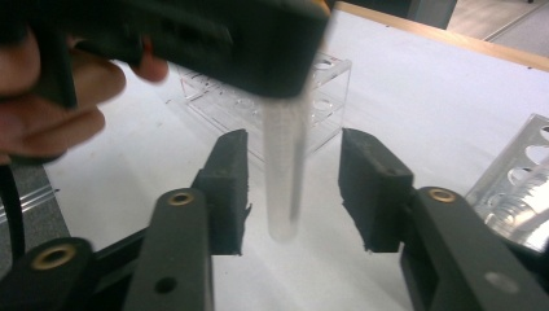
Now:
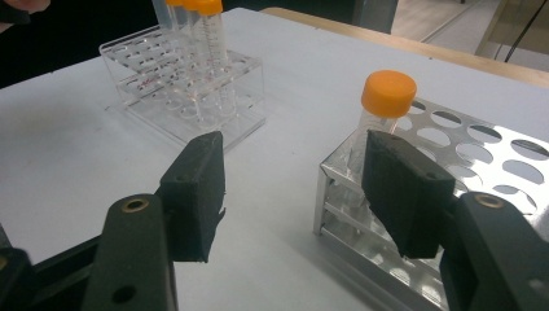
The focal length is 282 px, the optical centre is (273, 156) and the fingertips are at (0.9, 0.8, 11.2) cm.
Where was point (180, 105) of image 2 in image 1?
[251, 107]
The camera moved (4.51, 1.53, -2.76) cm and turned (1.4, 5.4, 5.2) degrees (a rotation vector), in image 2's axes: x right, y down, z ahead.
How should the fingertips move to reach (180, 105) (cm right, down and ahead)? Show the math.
In image 1: (251, 107)
Lens distortion: small
With the camera's turn undone = (251, 107) rotated by (-1.4, -5.4, -5.2) degrees = (220, 117)
Parallax in x = 220 − 180 = 40 px
Pixels from centre = 220 − 273 = -53 px
Depth = (focal length × move right − pixels from centre × move ahead) ÷ parallax = (282 × 4.51 − (-53) × (-2.76)) ÷ 40 = (1271.82 − 146.28) ÷ 40 = 1125.54 ÷ 40 = 28.1 cm
Right of the camera = (x − centre x) × depth ÷ focal length = (180 − 273) × 28.1 ÷ 282 = -9.3 cm
Down from the camera = (y − centre y) × depth ÷ focal length = (105 − 156) × 28.1 ÷ 282 = -5.1 cm
Offset = (right, down, depth) − fingertips = (-9.3, -5.1, 28.1) − (0.9, 0.8, 11.2) = (-10.2, -5.9, 16.9) cm
Between the fingers? no
